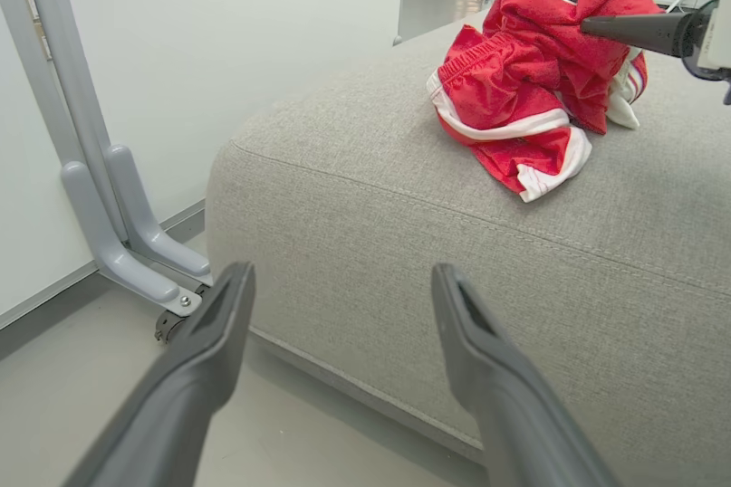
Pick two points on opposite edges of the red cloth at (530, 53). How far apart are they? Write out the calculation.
Physical size ≈ 12.3 cm
Edges: (484, 21), (607, 105)
Apparent size = √((607 - 484)² + (105 - 21)²) = 149 px
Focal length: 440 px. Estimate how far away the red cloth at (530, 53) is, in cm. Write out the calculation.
Depth = focal length · physical size / apparent size = 440 · 12.3 / 149 = 36.3 cm
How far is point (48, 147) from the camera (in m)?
0.580
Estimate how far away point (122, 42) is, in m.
0.618
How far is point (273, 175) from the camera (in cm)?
41.8
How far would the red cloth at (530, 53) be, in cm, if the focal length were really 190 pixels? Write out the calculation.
Depth = focal length · physical size / apparent size = 190 · 12.3 / 149 = 15.7 cm
